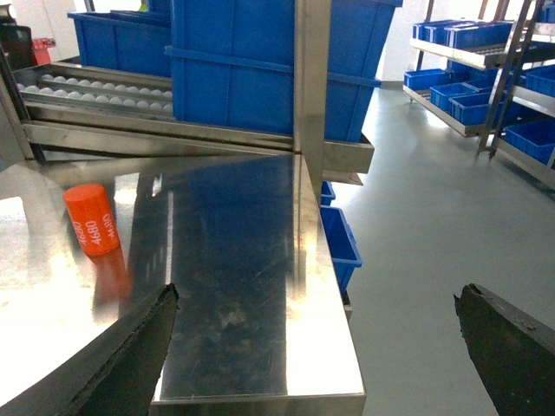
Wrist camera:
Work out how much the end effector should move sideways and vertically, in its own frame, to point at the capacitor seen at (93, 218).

Left by 24.8 centimeters, down by 14.7 centimeters.

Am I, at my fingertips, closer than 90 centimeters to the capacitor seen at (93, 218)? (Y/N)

Y.

